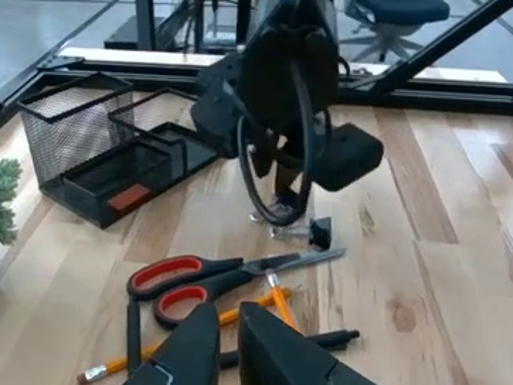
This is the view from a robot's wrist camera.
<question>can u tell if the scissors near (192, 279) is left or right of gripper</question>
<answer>My answer: left.</answer>
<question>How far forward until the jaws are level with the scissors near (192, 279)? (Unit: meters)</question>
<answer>0.253 meters from the fingertips.</answer>
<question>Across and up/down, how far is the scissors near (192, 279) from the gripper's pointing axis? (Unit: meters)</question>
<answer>It's 0.013 meters left and 0.100 meters down.</answer>
